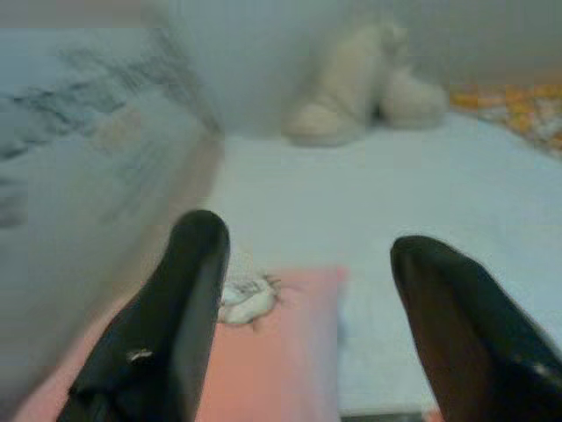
Input: Depth reading at the pink pillow at (271,352) (cm)? Number only.
Output: 24.7
Input: Depth reading at the spot at pixel (284,373) (cm)? Number only.
Output: 23.6
Input: Depth reading at the spot at pixel (334,271) (cm)? Number only.
Output: 35.0
Input: Depth reading at the spot at pixel (93,101) (cm)? Number only.
Output: 50.8
Input: Depth reading at the spot at pixel (156,40) (cm)? Number only.
Output: 83.5
Input: Depth reading at the spot at pixel (118,211) (cm)? Number only.
Output: 49.6
